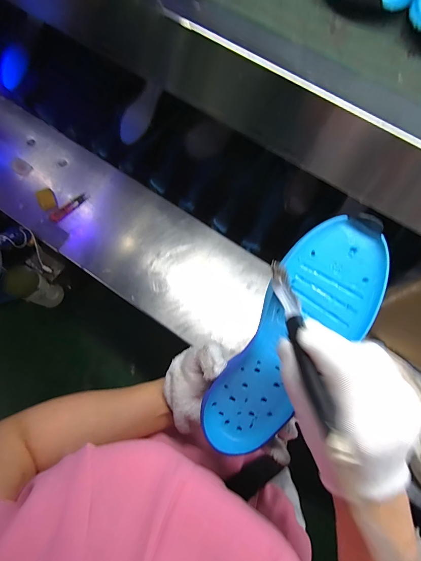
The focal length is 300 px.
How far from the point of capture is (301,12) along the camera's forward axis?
0.299 metres

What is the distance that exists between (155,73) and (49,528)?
2.696ft

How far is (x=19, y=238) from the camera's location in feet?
2.062

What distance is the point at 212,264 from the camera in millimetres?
654

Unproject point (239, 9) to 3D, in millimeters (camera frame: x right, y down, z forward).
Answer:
(28, -264, 296)

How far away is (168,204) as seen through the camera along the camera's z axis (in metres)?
0.696

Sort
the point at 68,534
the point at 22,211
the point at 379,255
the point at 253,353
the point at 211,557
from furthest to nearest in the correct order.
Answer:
the point at 22,211 > the point at 253,353 > the point at 379,255 > the point at 211,557 > the point at 68,534

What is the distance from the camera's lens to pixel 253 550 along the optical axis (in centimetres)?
23.2

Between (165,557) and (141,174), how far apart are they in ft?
2.413

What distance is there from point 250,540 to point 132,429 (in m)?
0.167

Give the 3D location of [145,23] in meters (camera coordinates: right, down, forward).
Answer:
(-0.137, -0.539, 0.639)

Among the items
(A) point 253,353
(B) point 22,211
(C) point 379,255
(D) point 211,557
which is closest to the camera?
(D) point 211,557

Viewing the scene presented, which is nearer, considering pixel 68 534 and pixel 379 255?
pixel 68 534

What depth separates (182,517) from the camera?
23.4cm

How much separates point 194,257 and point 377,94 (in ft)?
1.470

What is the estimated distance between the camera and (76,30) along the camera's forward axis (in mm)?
745

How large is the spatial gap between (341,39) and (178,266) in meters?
0.462

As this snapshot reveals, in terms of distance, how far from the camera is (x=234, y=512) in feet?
0.843

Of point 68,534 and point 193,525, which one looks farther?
point 193,525

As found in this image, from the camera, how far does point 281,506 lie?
0.364 m

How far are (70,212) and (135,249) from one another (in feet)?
0.578

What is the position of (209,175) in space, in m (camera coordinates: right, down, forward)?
(-0.003, -0.250, 0.728)

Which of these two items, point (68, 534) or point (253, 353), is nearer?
point (68, 534)
